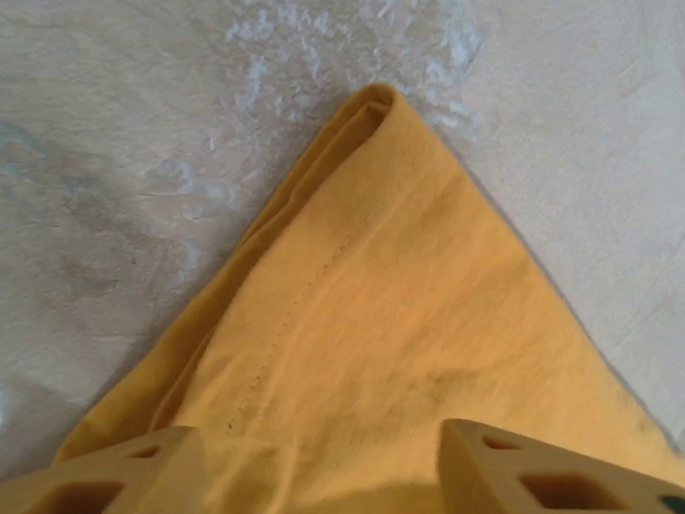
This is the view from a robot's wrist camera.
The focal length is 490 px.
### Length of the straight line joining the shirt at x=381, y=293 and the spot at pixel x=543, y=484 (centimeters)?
Roughly 7.1 cm in a straight line.

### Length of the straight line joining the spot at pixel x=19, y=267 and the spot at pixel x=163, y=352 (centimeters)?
Roughly 3.4 cm in a straight line.

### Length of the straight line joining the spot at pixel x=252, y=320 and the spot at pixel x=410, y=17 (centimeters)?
Roughly 8.3 cm in a straight line.

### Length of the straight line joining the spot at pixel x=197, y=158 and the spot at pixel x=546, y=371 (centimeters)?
Roughly 14.1 cm in a straight line.

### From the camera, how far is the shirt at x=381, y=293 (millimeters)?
The depth is 138 mm.

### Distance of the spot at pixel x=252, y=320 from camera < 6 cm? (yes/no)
no

